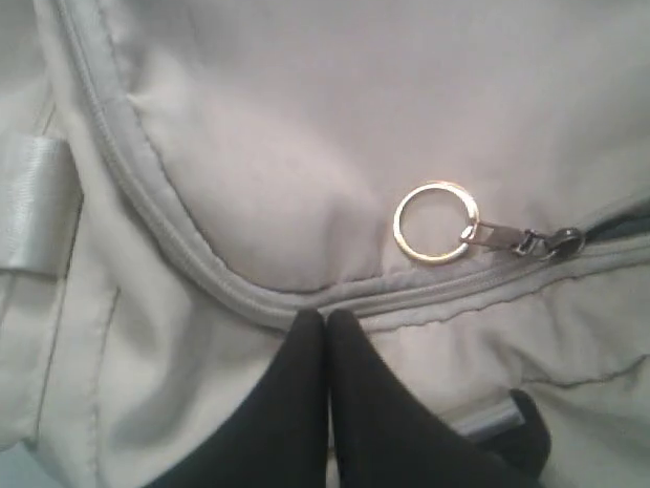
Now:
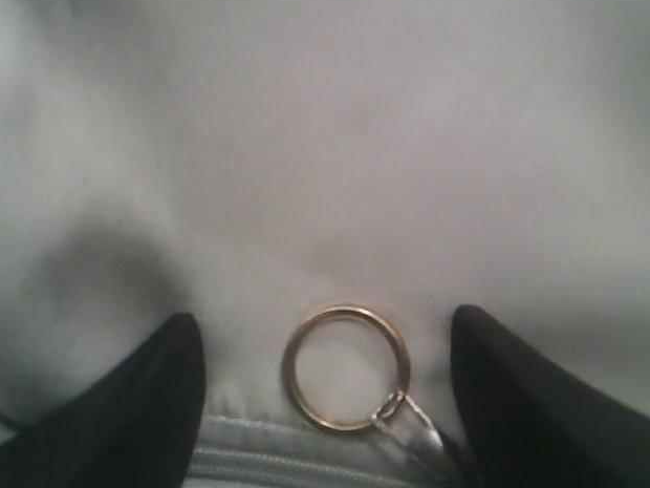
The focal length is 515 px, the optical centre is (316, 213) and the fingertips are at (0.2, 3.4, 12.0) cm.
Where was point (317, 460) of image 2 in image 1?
[437, 281]
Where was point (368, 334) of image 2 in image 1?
[442, 199]
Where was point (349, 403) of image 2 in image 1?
[444, 241]
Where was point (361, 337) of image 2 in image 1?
[437, 203]
